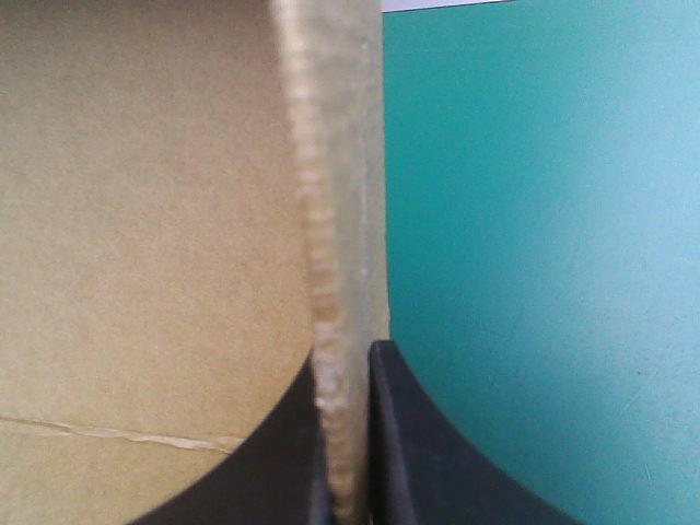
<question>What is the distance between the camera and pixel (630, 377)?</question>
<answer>Approx. 332 mm</answer>
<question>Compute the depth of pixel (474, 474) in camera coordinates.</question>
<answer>Approx. 71 mm</answer>
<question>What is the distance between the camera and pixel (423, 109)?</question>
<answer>Approx. 490 mm</answer>
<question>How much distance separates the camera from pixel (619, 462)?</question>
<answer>Approx. 318 mm</answer>
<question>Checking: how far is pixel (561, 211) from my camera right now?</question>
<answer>Approx. 394 mm</answer>
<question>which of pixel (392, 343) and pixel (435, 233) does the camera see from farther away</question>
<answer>Pixel (435, 233)</answer>
